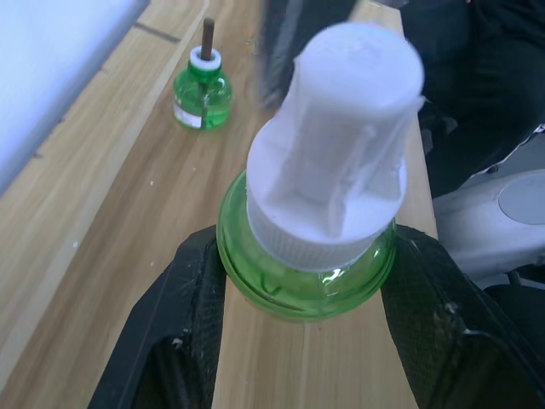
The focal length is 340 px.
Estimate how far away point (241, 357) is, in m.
0.175
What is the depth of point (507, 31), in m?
0.820
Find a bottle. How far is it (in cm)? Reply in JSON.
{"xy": [201, 85], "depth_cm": 22.8}
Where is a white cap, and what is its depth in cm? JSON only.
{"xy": [326, 174], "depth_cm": 5.5}
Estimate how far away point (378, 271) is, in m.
0.077
